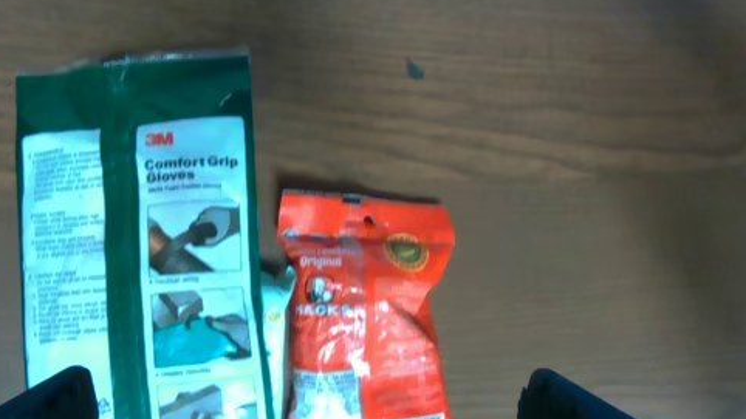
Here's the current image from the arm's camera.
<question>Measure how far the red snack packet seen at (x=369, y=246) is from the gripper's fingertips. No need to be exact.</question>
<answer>211 mm.</answer>
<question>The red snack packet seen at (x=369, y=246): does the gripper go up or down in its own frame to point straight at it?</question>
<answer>Down.</answer>
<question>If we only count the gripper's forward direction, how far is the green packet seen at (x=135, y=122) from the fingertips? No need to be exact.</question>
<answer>206 mm.</answer>
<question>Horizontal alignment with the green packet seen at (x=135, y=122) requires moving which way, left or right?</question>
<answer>Left.</answer>
